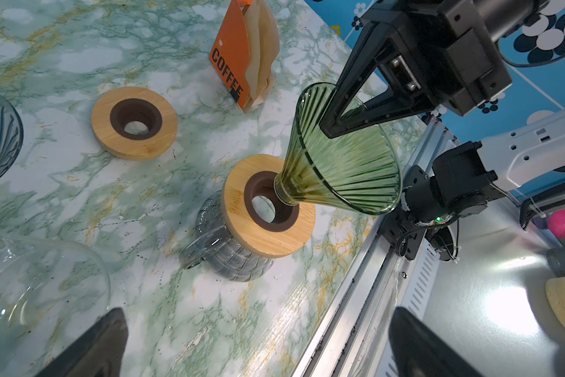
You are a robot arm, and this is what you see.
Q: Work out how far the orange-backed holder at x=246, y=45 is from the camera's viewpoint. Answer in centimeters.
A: Around 39.2 cm.
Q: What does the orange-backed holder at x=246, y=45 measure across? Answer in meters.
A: Around 0.099 m.
